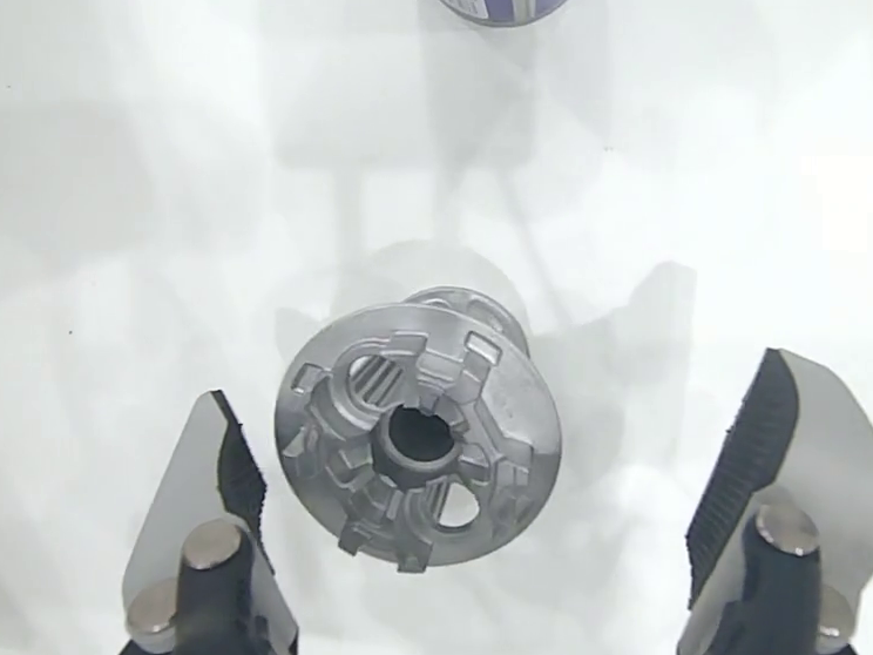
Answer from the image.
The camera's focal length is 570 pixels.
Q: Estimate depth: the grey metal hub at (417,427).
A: 0.120 m
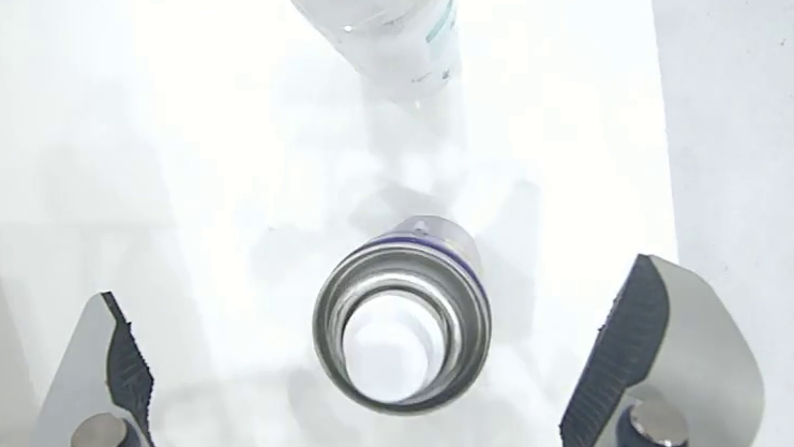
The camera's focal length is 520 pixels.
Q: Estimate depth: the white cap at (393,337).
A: 0.106 m
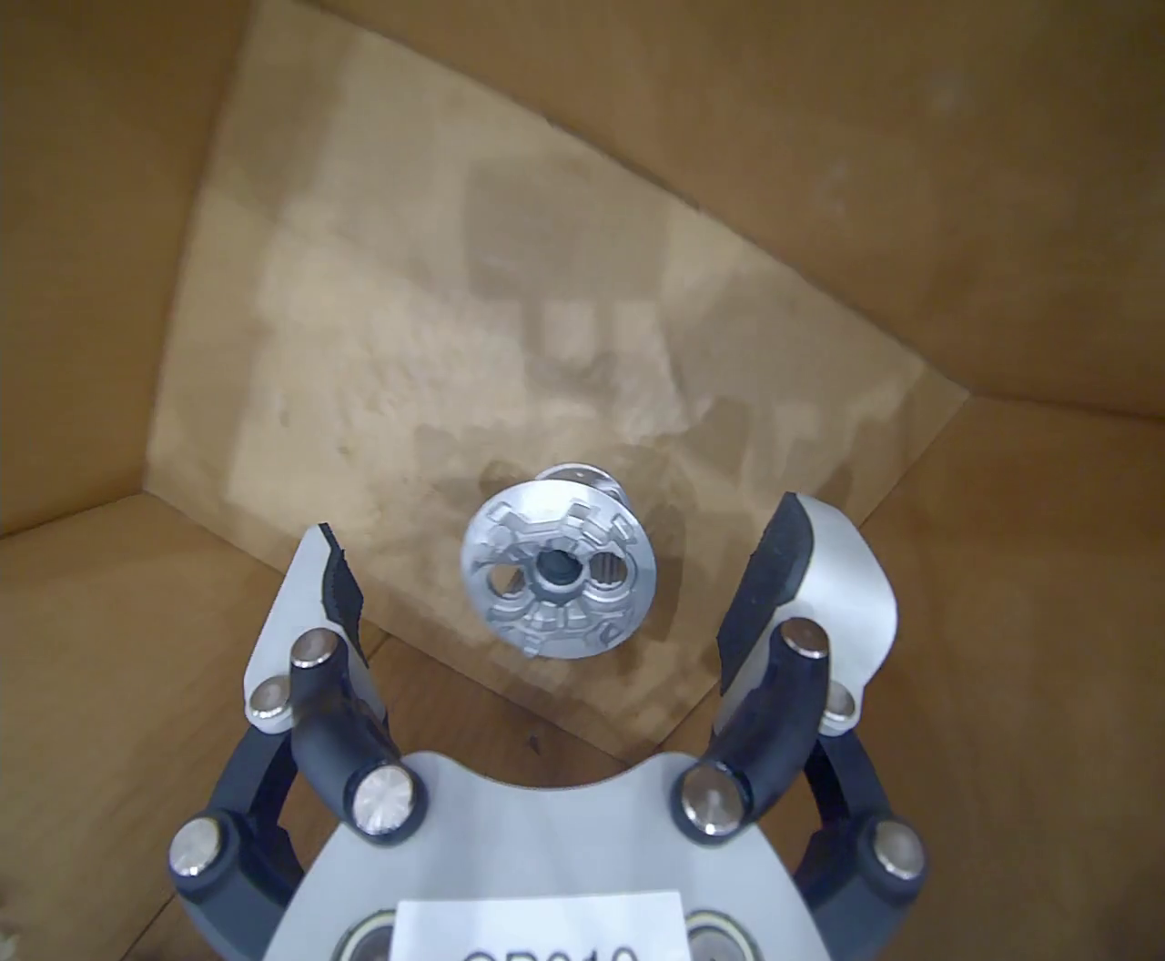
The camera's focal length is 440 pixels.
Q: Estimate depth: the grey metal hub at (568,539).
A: 0.129 m
